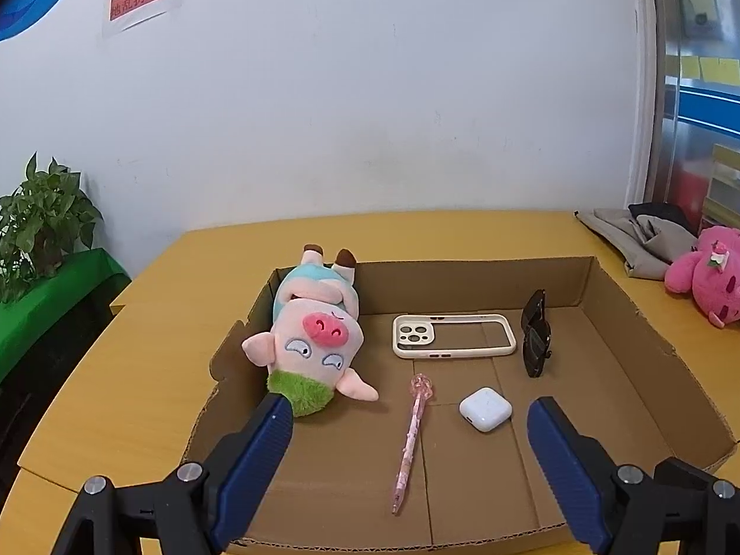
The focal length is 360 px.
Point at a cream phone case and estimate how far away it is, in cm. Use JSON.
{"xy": [454, 336], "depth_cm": 46.1}
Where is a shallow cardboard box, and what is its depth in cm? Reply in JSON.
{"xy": [684, 381], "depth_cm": 28.0}
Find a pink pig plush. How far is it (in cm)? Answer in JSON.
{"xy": [313, 345], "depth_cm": 32.8}
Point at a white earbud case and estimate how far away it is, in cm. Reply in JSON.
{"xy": [485, 408], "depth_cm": 33.9}
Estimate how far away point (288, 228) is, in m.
0.85
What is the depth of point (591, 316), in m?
0.48
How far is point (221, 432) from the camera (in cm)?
27.2
